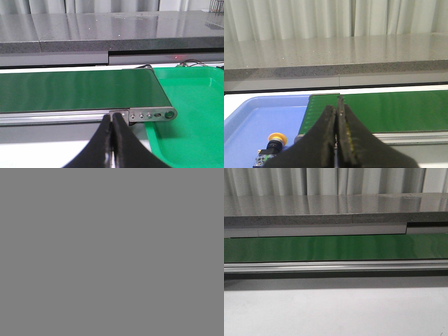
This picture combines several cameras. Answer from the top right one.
What depth does the camera see point (436, 135) at? -> 29.9 cm
What's the depth of the blue tray at (252, 115) in this frame? -> 48.8 cm
Say the depth of point (356, 59). -> 64.0 cm
Assess if point (440, 77) is at a larger distance from the camera than the button at (274, 143). Return a boolean. -> True
